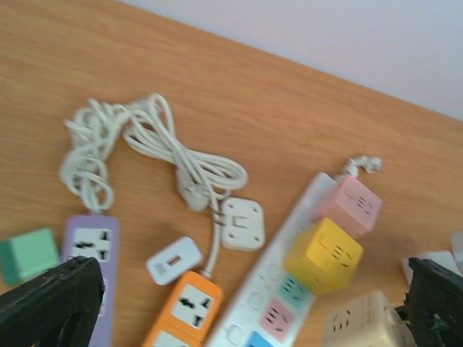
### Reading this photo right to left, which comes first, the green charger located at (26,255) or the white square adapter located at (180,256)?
The white square adapter.

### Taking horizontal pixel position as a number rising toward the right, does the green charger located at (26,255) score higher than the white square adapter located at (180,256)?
No.

